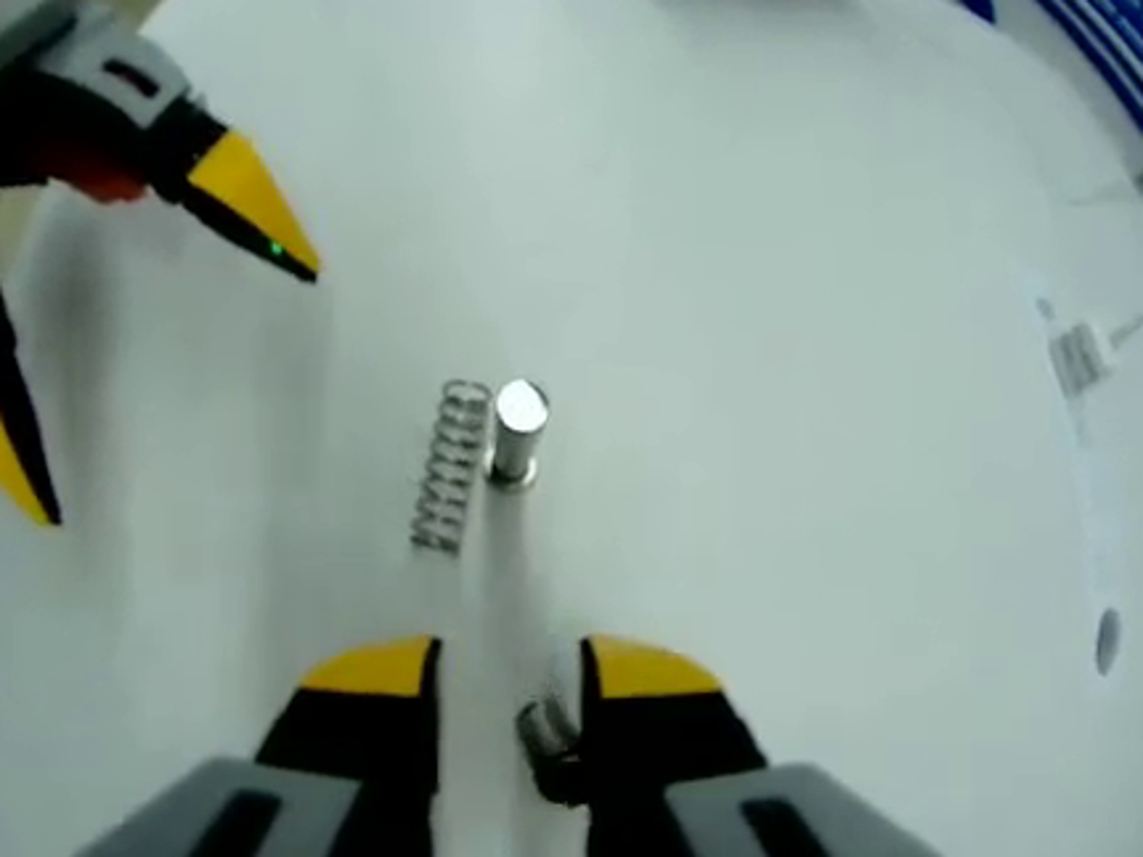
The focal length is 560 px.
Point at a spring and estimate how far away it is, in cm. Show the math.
Position in the image: (460, 425)
Edges: (432, 547), (471, 382)
Span in pixels = √((471 − 432)² + (547 − 382)²) = 170 px
Physical span ≈ 5.5 cm
Distance = focal length × physical span / span in pixels = 560 × 5.5 / 170 = 18.1 cm
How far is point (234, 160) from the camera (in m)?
0.13
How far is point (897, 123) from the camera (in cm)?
27.5
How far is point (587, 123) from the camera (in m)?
0.24
